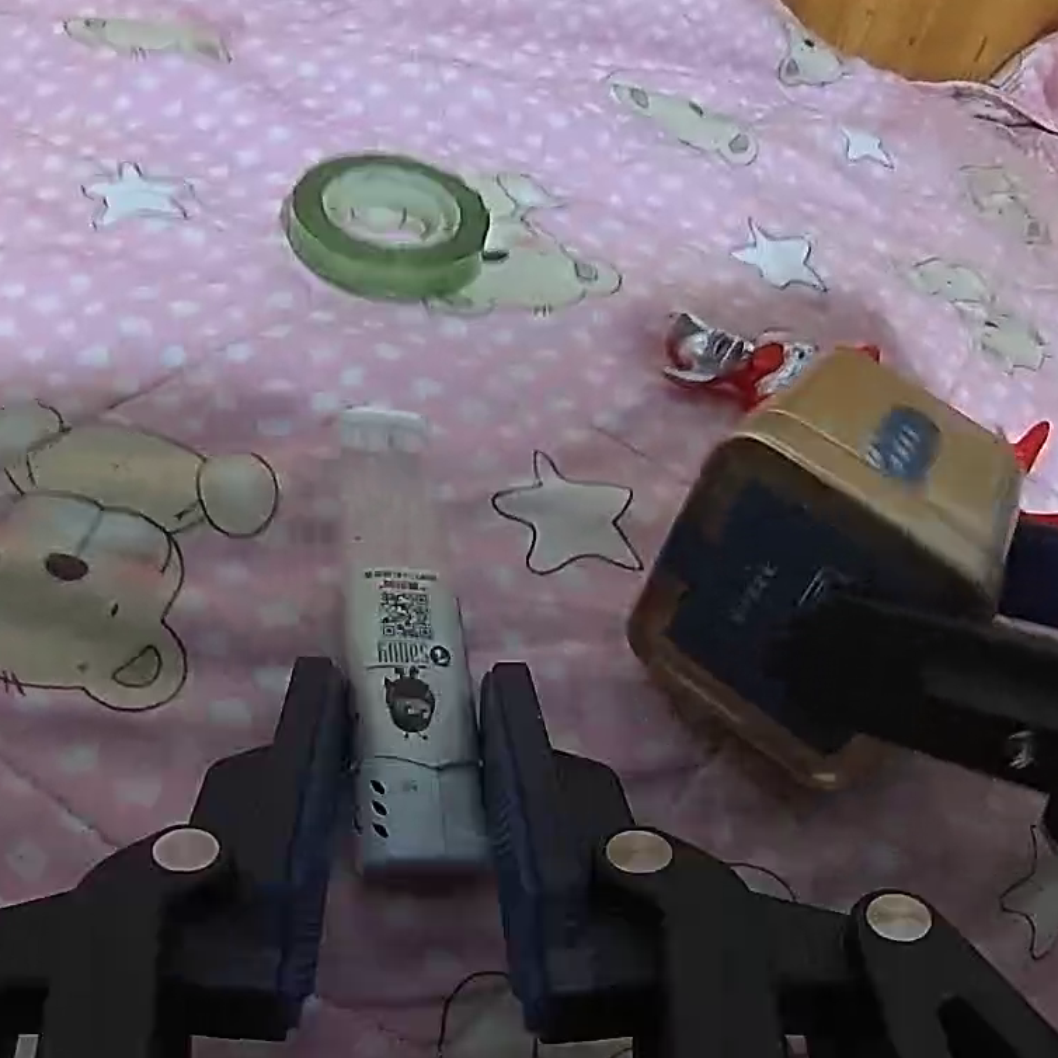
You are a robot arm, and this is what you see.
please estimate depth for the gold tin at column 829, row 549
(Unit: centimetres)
10.7 cm.

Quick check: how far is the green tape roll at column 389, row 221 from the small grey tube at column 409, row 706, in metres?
0.127 m.

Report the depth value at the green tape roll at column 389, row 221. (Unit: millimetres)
201 mm.

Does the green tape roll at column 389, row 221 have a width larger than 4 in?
No.

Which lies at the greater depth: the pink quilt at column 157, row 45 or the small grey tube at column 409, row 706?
The pink quilt.

